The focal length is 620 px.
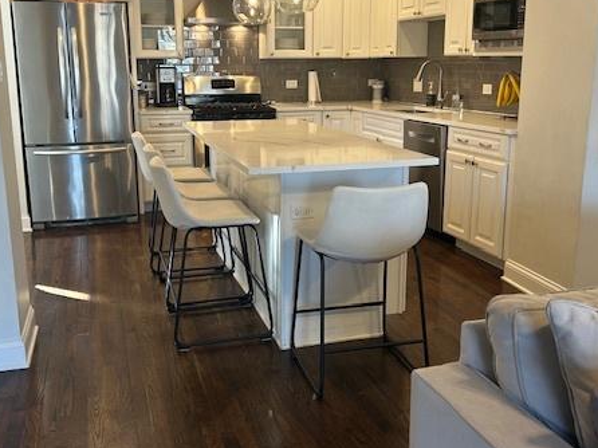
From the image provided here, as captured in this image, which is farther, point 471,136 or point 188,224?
point 471,136

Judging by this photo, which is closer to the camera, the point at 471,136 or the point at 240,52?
the point at 471,136

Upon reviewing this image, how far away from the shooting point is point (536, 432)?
110cm

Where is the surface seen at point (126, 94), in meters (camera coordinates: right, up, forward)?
(-1.42, 1.07, 5.06)

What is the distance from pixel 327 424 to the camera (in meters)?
2.36

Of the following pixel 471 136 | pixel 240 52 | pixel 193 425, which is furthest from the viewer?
pixel 240 52

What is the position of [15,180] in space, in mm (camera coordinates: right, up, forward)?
(-1350, 208, 2931)

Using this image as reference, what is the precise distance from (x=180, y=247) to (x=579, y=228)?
2.67 m

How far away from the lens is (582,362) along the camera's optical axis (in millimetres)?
1043

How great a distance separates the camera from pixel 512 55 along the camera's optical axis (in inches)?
164

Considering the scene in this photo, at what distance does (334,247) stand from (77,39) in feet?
11.2

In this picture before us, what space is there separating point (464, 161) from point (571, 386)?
3292 mm

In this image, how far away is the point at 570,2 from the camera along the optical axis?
10.2 ft

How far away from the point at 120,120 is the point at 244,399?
3.28m

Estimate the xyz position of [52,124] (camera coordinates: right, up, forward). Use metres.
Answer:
(-1.98, 0.80, 4.95)

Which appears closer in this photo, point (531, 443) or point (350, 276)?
point (531, 443)

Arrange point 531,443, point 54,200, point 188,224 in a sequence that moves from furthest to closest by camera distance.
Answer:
point 54,200, point 188,224, point 531,443

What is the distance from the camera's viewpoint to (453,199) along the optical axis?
14.4 ft

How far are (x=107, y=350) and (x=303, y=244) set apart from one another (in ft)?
3.47

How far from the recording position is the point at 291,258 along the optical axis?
286cm

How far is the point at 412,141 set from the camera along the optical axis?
4.83m

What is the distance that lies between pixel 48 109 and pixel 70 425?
3.27 metres

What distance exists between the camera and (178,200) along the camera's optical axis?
109 inches
